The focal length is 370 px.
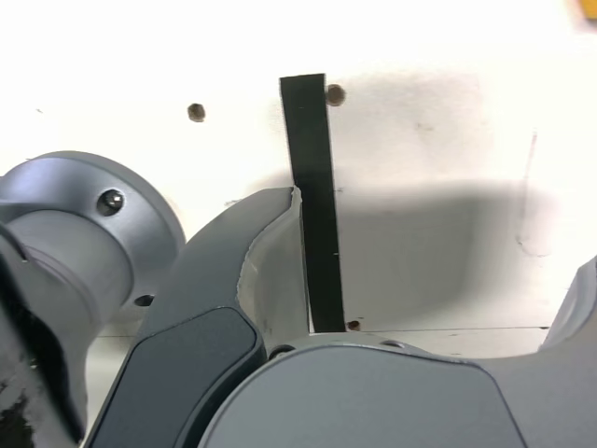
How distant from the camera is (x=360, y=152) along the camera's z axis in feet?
0.56

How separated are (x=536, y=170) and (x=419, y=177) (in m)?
0.05

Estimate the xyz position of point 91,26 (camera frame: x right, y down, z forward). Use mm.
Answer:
(-87, -85, 154)

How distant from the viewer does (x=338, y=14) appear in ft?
0.48

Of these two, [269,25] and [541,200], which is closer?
[269,25]

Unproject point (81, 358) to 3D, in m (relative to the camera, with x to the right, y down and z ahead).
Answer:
(-0.091, 0.057, 0.153)

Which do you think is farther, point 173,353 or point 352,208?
point 352,208

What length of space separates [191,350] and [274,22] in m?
0.13

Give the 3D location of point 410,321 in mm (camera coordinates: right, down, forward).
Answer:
(69, 58, 217)

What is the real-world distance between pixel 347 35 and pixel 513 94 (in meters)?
0.08

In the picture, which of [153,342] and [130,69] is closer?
[153,342]

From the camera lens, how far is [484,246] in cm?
19.0

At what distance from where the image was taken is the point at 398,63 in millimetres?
153

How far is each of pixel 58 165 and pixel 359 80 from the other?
0.15 metres

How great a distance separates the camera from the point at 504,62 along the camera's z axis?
5.89 inches

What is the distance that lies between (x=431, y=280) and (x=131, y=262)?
0.16m

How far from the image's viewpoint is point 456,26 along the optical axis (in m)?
0.14

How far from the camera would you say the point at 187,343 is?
6.9 cm

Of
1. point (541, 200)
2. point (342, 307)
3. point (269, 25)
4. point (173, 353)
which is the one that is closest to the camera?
point (173, 353)

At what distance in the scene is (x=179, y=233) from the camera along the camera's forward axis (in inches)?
7.70

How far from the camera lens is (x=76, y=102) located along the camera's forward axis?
170mm

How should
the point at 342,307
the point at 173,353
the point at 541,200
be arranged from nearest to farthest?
the point at 173,353 < the point at 541,200 < the point at 342,307

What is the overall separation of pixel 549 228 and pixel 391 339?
4.21 inches
